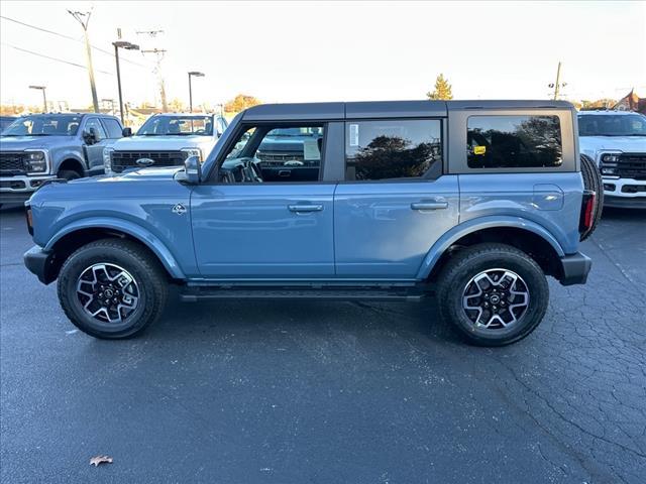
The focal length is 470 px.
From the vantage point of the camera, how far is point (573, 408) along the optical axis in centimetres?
290

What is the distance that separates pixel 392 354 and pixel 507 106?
2.06 meters

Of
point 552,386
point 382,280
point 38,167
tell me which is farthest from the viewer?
point 38,167

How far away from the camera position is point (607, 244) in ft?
21.9

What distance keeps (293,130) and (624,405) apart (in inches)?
119

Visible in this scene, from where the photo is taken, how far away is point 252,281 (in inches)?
150

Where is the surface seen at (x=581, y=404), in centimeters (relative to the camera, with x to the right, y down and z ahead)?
(163, 102, 294)

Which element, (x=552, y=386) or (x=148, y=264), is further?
(x=148, y=264)

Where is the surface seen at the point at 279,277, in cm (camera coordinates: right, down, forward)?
(-35, 29, 377)

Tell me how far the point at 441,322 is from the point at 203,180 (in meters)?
2.37

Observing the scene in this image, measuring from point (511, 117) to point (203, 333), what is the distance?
3.01 meters

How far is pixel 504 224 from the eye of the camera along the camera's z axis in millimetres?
3467

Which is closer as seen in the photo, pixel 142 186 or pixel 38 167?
pixel 142 186

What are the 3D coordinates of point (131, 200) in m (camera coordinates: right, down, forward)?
(-1.48, -0.32, 3.63)

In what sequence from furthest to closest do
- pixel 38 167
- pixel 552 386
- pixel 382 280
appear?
pixel 38 167
pixel 382 280
pixel 552 386

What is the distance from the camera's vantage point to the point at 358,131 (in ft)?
11.7

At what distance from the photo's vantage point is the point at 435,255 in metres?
3.55

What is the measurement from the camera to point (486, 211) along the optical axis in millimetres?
3469

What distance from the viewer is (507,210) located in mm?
3459

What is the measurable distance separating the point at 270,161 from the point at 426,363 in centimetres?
237

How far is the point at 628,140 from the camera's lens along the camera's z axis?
27.7 feet

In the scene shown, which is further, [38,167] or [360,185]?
[38,167]

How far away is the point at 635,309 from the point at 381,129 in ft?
9.90
